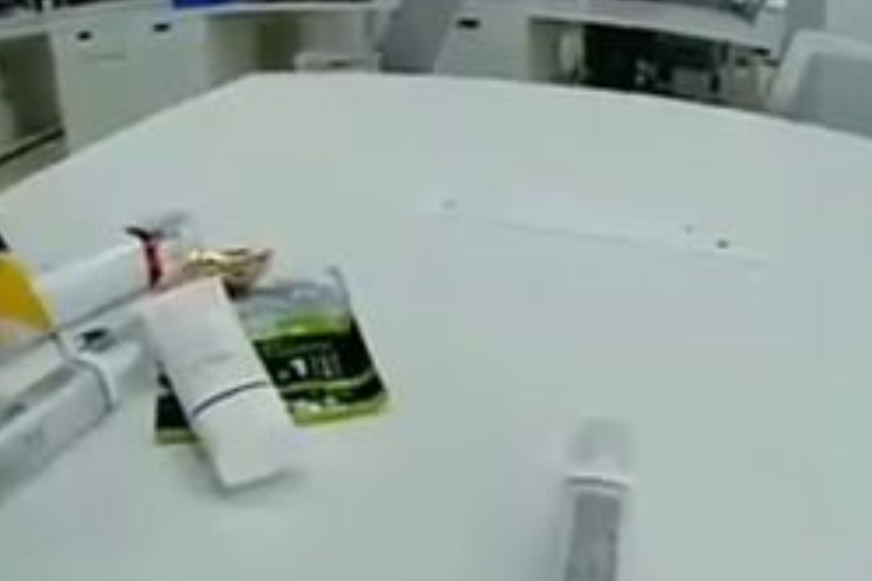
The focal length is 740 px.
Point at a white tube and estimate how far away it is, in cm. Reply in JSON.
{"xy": [190, 327], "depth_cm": 40.6}
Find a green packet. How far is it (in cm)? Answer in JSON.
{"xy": [299, 320], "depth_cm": 44.2}
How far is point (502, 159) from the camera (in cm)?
71.5
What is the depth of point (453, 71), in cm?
219.9
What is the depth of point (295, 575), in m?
0.28
